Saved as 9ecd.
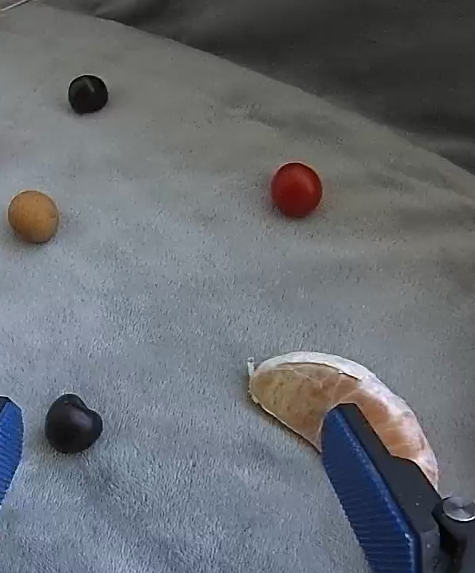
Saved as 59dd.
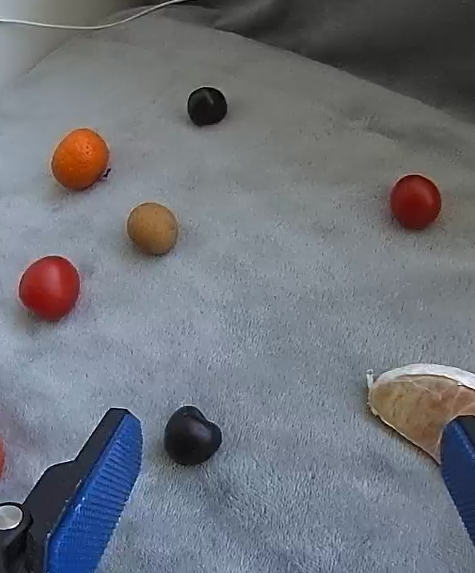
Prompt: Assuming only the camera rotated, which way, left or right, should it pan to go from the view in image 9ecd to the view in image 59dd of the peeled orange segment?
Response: left

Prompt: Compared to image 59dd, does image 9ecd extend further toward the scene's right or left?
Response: right

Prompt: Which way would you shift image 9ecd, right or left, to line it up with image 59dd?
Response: right

